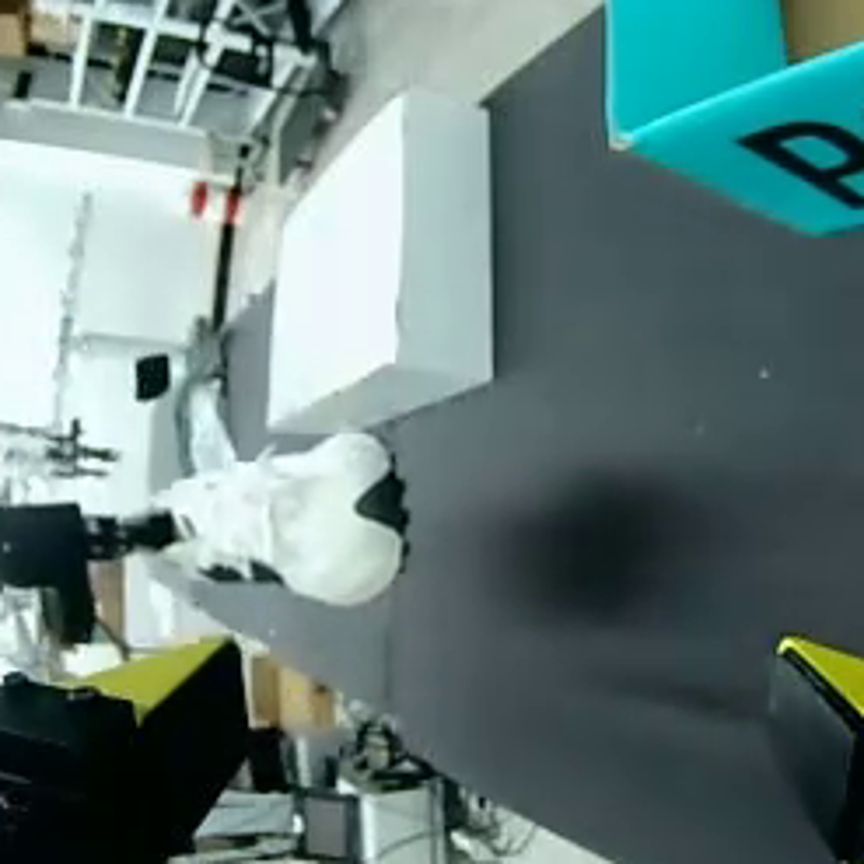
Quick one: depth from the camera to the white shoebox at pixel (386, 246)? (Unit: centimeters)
Approximately 66.2 centimeters.

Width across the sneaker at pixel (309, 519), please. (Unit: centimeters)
Approximately 9.2 centimeters.

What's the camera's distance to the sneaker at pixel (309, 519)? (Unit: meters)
Approximately 0.418 meters.

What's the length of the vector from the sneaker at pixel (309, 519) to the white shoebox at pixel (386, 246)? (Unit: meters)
Approximately 0.320 meters.

